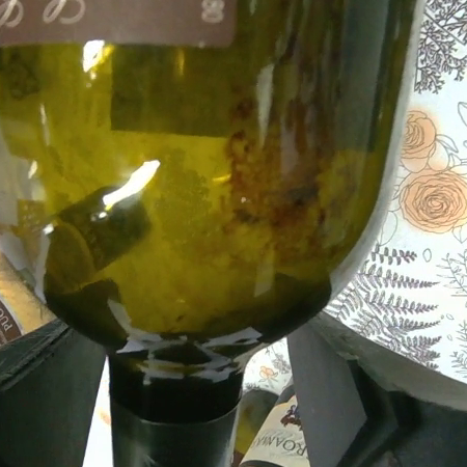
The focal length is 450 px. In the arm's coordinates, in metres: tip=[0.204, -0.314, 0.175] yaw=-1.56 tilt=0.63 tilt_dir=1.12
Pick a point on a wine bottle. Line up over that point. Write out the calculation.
Wine bottle: at (219, 104)
Spot straight below the gripper: (353, 153)
Gap right in the image ≈ 0.032 m, ignoring height (the point only appears left of the landing spot because of the viewpoint)
Gap up in the image ≈ 0.083 m
Image right, in the arm's axes = (cos(yaw), sin(yaw)) = (cos(-1.56), sin(-1.56)) = (0.011, -1.000)
Image up, in the arm's axes = (-sin(yaw), cos(yaw)) = (1.000, 0.011)
Move = gap right · image right + gap up · image up = 0.032 · (0.011, -1.000) + 0.083 · (1.000, 0.011) = (0.083, -0.031) m
Goal = tip + move = (0.204, -0.314) + (0.083, -0.031) = (0.287, -0.345) m
Distance to move = √(0.083² + (-0.031)²) = 0.089 m
Already lined up (within 0.02 m)? 0.089 ≥ 0.02, so no
